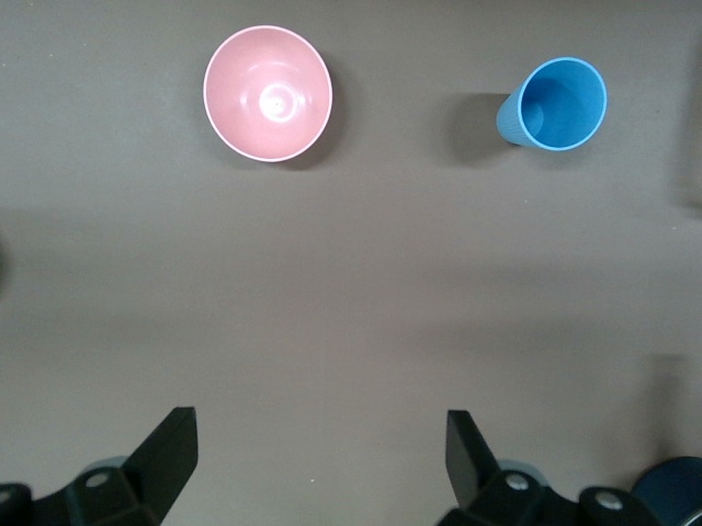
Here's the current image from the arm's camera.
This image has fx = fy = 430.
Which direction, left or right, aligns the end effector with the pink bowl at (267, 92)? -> Left.
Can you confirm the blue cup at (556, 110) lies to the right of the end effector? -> Yes.
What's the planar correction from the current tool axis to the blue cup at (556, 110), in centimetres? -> Right: 23.8 cm and up: 19.4 cm.
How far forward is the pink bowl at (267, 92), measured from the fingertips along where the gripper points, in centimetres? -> Around 34.7 cm.
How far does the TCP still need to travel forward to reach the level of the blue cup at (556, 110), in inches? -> Around 12.7 in.
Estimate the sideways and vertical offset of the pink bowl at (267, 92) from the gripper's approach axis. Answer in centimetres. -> Left: 8.5 cm and up: 21.8 cm.
